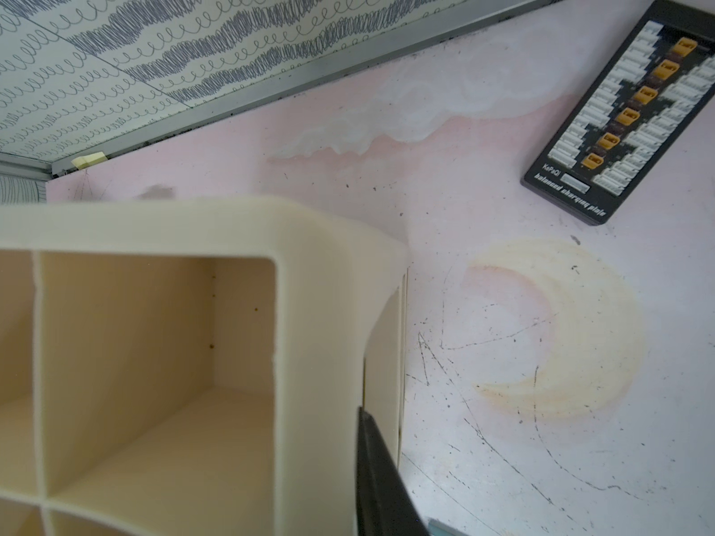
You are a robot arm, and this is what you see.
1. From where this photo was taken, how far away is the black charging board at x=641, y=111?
25 centimetres
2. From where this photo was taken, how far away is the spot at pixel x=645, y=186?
26 centimetres
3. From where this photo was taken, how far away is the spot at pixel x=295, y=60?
35 centimetres
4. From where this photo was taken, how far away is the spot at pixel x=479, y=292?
30 centimetres
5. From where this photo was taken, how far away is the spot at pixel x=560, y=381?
28 centimetres
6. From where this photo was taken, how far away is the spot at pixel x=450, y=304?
31 centimetres
